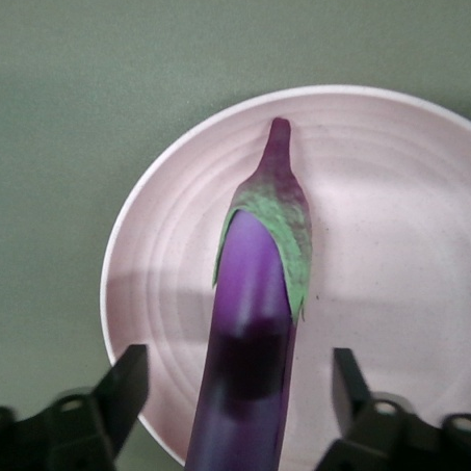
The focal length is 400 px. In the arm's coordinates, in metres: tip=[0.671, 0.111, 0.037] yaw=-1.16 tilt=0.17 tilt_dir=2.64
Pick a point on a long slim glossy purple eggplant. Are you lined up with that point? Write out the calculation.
Long slim glossy purple eggplant: pixel (252, 335)
Going straight down, the gripper lands at: (240, 378)
Gap right in the image ≈ 0.006 m
Gap up in the image ≈ 0.021 m
Image right, in the arm's axes = (cos(yaw), sin(yaw)) = (cos(-1.16), sin(-1.16)) = (0.399, -0.917)
Image up, in the arm's axes = (-sin(yaw), cos(yaw)) = (0.917, 0.399)
Move = gap right * image right + gap up * image up = 0.006 * (0.399, -0.917) + 0.021 * (0.917, 0.399) = (0.022, 0.003) m
Target = tip + move = (0.671, 0.111) + (0.022, 0.003) = (0.693, 0.114) m
Distance to move = sqrt(0.022^2 + 0.003^2) = 0.022 m
Lined up (within 0.02 m)? 0.022 >= 0.02, so no
